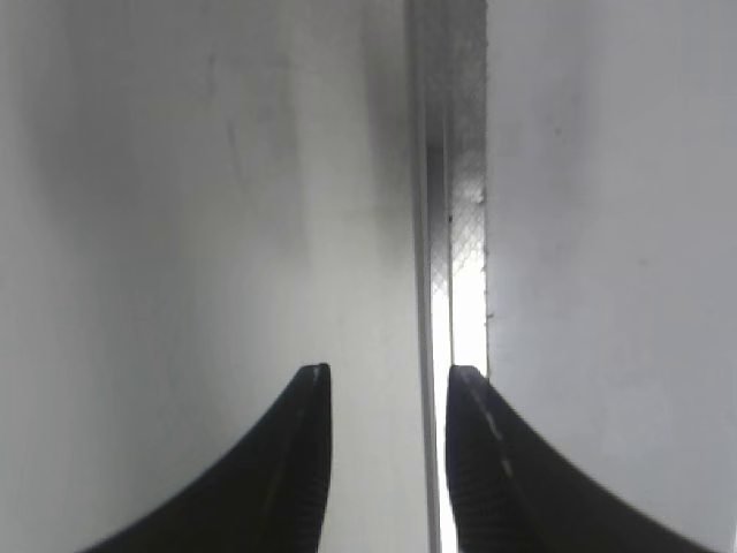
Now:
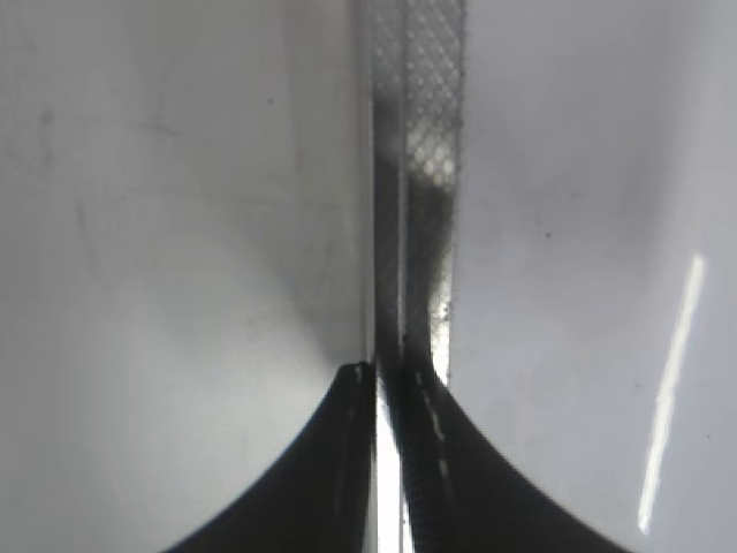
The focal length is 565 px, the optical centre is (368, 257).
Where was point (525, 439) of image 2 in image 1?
[575, 316]
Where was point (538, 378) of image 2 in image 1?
[583, 263]
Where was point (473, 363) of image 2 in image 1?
[531, 249]
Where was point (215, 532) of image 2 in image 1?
on the gripper
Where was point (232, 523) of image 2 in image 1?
on the gripper
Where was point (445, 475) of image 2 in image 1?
on the gripper
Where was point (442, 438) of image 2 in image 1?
on the gripper
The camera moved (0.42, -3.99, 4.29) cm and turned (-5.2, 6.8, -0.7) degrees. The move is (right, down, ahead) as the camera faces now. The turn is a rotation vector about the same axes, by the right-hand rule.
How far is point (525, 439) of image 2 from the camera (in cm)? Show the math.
Same point in image 1: (575, 316)
Lens distortion: small
Without the rotation = (575, 316) rotated by (5.2, -6.8, 0.7) degrees = (500, 265)
Parallax in y = 265 - 439 = -174 px
Pixels from centre = 265 - 257 = 8 px
Depth = (focal length · move down - pixels from centre · move ahead) / parallax = (565 · (-3.99) - 8 · 4.29) / (-174) = (-2254.35 - 34.32) / (-174) = -2288.67 / (-174) = 13.2 cm
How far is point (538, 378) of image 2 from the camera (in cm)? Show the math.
Same point in image 1: (583, 263)
Lens distortion: small
Without the rotation = (583, 263) rotated by (5.2, -6.8, 0.7) degrees = (510, 214)
Parallax in y = 214 - 378 = -164 px
Pixels from centre = 214 - 257 = -43 px
Depth = (focal length · move down - pixels from centre · move ahead) / parallax = (565 · (-3.99) - (-43) · 4.29) / (-164) = (-2254.35 - (-184.47)) / (-164) = -2069.88 / (-164) = 12.6 cm
